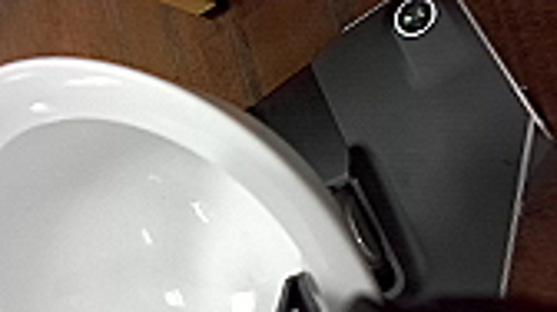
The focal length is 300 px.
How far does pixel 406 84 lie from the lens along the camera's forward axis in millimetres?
434

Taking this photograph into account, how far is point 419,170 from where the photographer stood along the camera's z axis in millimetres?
423

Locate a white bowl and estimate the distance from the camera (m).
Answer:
(124, 207), 0.162 m

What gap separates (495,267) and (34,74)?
0.476m

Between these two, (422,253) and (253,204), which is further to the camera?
(422,253)

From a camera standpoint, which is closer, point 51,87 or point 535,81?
point 51,87

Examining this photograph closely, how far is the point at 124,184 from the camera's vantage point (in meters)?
0.161

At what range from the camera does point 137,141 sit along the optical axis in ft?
0.503

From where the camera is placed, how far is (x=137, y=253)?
164mm

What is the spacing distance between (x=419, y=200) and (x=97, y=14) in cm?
153.3

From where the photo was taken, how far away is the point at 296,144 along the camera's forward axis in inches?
22.68

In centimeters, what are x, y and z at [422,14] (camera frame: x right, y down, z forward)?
(19.9, -19.4, 41.2)

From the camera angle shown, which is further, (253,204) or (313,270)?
(253,204)

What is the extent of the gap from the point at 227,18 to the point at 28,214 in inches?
36.01

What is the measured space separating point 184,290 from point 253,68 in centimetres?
82.3

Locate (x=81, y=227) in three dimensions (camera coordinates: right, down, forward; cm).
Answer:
(-10.5, 3.8, 16.0)

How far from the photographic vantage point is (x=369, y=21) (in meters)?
0.460

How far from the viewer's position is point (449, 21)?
0.400m
